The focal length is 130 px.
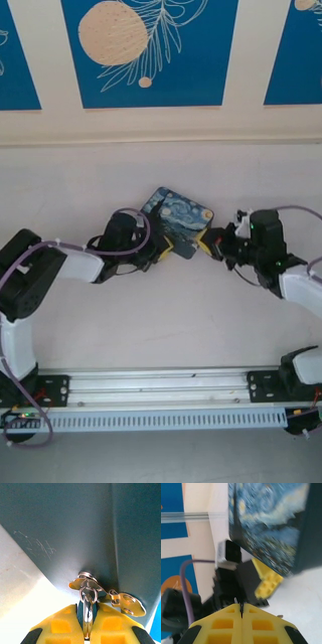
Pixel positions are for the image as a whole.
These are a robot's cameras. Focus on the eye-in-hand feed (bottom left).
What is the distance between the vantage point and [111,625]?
0.233 feet

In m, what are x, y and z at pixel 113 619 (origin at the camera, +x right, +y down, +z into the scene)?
(0.018, 0.030, 0.070)

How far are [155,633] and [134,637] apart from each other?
656 mm

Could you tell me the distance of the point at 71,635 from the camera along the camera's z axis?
0.058 meters

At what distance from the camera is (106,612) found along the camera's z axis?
0.254 feet

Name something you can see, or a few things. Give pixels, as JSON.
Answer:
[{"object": "brass hasp", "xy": [126, 602]}, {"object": "dark-blue painted tin", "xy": [77, 530]}, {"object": "padlock", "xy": [87, 599]}]

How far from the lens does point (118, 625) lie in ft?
0.218

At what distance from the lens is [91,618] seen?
6.9cm

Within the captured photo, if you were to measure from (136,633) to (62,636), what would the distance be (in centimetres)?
3.3

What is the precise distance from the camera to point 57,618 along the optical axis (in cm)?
7.2

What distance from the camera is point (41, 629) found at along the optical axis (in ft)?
0.205

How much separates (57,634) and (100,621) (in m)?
0.023

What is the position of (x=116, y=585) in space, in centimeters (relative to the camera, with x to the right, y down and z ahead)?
(2.1, 1.2, 7.5)

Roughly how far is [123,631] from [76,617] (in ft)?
0.087

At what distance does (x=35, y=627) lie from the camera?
0.063 m
